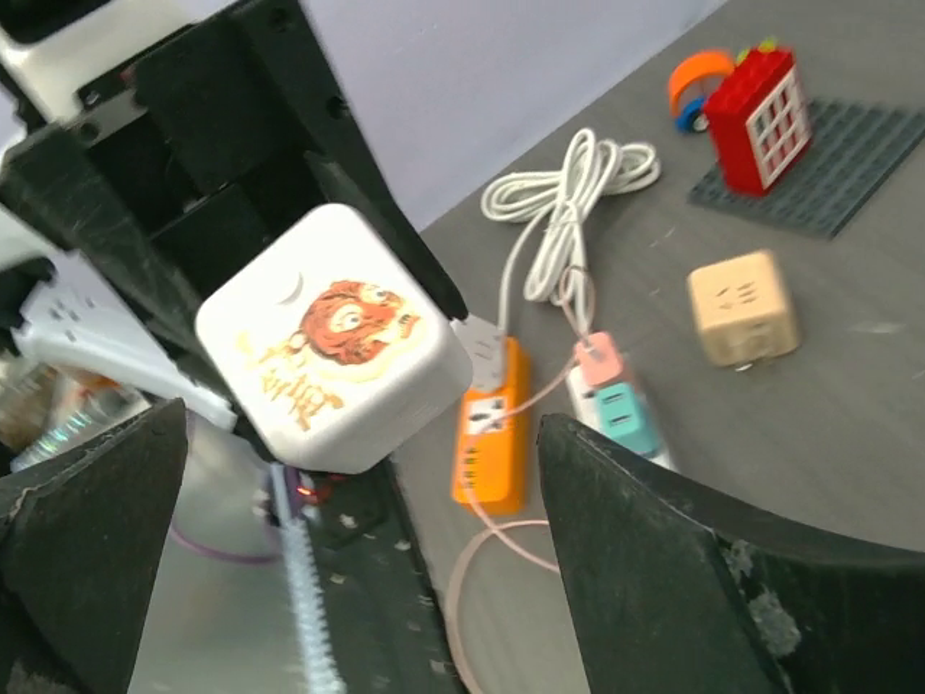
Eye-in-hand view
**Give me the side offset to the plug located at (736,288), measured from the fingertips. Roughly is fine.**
262 millimeters right

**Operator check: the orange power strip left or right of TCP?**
Right

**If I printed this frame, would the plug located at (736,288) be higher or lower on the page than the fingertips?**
Higher

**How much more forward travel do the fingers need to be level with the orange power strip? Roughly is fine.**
Approximately 169 millimeters

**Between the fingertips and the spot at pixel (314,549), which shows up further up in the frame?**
The fingertips

